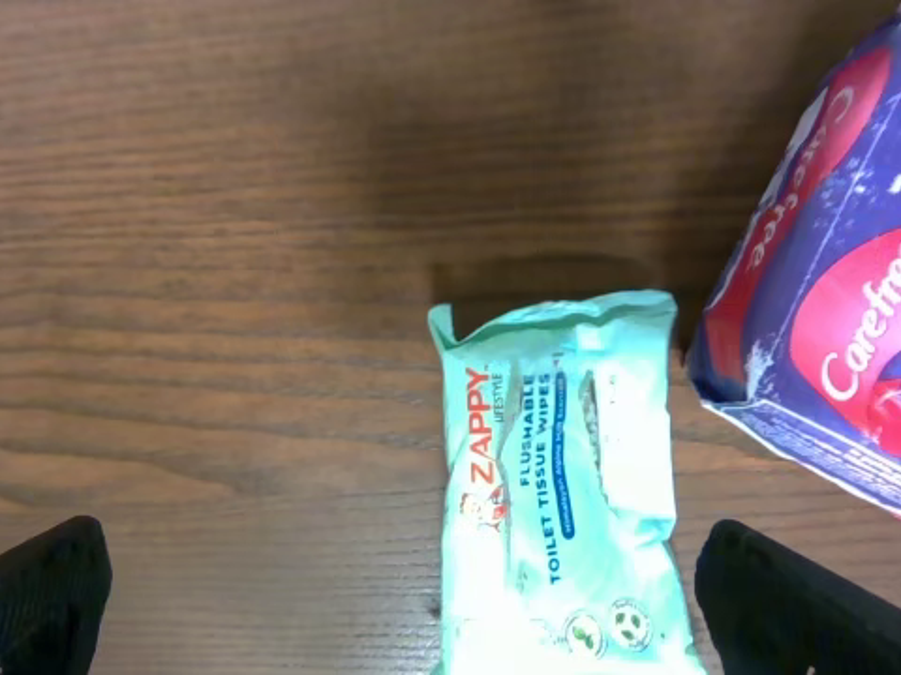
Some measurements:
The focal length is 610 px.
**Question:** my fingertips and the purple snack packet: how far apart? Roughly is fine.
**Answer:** 12 cm

